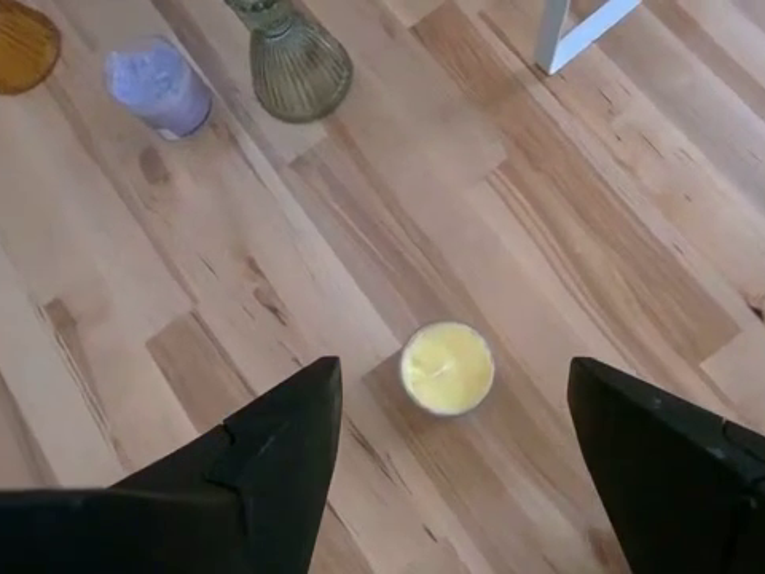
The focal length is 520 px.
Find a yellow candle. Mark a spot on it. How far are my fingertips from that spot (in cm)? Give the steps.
Where the fingertips would meet: at (467, 377), depth ≈ 10.9 cm
Yellow candle: at (447, 365), depth ≈ 27.7 cm
Forward = object depth − fingertip depth = 27.7 − 10.9 = 16.8 cm
Right of the fingertips ≈ 0.5 cm
Down from the fingertips ≈ 2.3 cm
Distance = √(forward² + right² + down²) = √(16.8² + 0.5² + 2.3²) = 17.0 cm
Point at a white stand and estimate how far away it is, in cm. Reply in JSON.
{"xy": [577, 39], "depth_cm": 34.3}
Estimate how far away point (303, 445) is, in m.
0.078
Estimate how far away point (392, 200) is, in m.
0.334
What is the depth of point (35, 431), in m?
0.323
